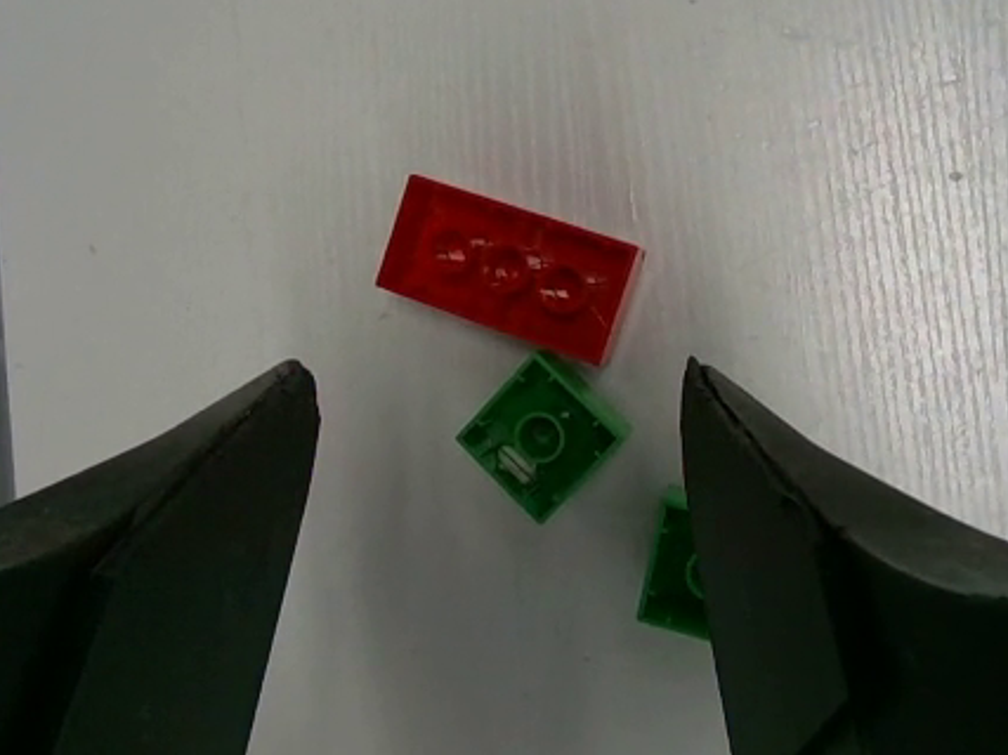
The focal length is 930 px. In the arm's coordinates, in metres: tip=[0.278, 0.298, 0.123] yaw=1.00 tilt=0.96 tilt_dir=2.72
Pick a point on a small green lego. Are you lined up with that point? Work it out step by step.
Small green lego: at (544, 432)
Where the gripper would land if it went straight down: (582, 366)
Gap right in the image ~ -0.010 m
Gap up in the image ~ -0.017 m
Image right, in the arm's axes = (cos(yaw), sin(yaw)) = (cos(1.00), sin(1.00)) = (0.540, 0.841)
Image up, in the arm's axes = (-sin(yaw), cos(yaw)) = (-0.841, 0.540)
Move = gap right * image right + gap up * image up = -0.010 * (0.540, 0.841) + (-0.017) * (-0.841, 0.540) = (0.009, -0.018) m
New position = tip + move = (0.278, 0.298) + (0.009, -0.018) = (0.287, 0.280) m
Length of the move = sqrt(0.009**2 + (-0.018)**2) = 0.02012 m
Lined up (within 0.02 m)? 0.02012 >= 0.02, so no
